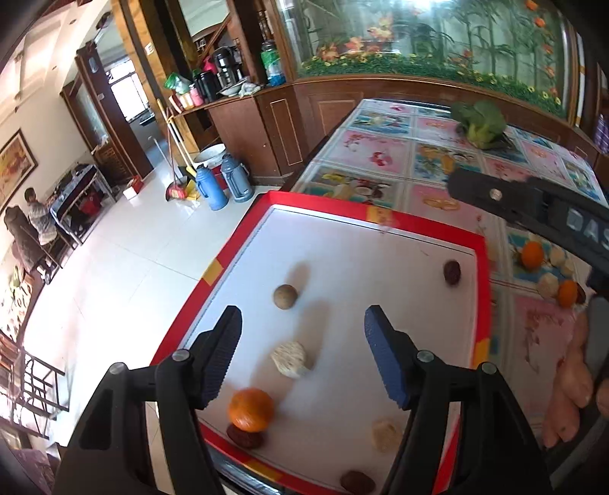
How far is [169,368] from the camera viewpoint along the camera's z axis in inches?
2.54

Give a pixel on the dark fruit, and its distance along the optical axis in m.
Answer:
(452, 271), 0.188 m

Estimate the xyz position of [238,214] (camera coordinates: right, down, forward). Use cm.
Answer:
(-43.7, -25.4, 155.8)

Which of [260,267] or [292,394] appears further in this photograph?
[260,267]

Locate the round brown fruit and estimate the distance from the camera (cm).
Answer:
[284, 297], 19.4 cm

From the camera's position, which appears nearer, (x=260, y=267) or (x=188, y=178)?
(x=260, y=267)

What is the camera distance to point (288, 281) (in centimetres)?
22.4

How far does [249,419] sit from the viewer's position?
0.12m

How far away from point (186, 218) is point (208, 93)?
38.19 inches

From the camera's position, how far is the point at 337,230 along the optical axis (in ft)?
0.83

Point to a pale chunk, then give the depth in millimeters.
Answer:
(289, 359), 151 millimeters

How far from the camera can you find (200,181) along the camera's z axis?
1.44 m

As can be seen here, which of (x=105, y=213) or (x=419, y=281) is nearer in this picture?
(x=419, y=281)

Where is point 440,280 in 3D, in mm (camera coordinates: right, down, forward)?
(132, 28, 194)

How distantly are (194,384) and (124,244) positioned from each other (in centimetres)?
231.4

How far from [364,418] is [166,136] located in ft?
7.51

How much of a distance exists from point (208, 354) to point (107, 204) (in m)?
3.86

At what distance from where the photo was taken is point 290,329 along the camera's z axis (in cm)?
19.2

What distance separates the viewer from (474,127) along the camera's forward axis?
0.31 m

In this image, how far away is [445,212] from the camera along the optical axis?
0.25m

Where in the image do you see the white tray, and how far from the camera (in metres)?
(343, 244), 0.242 metres
